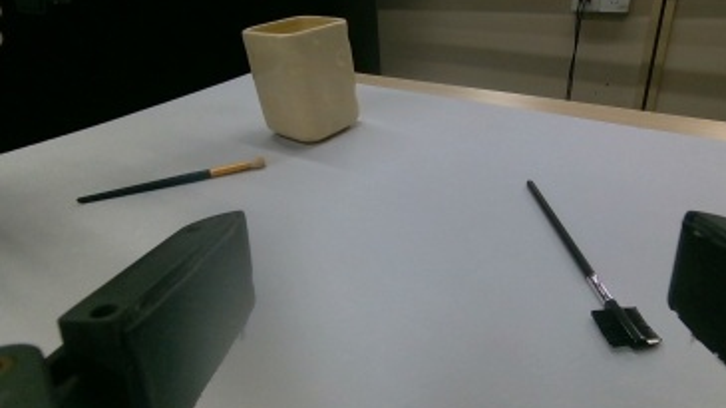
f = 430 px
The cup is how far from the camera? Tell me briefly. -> Roughly 39.0 cm.
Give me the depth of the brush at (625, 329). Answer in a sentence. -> I'd estimate 21.2 cm.
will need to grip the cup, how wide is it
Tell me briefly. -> Probably around 10.0 cm.
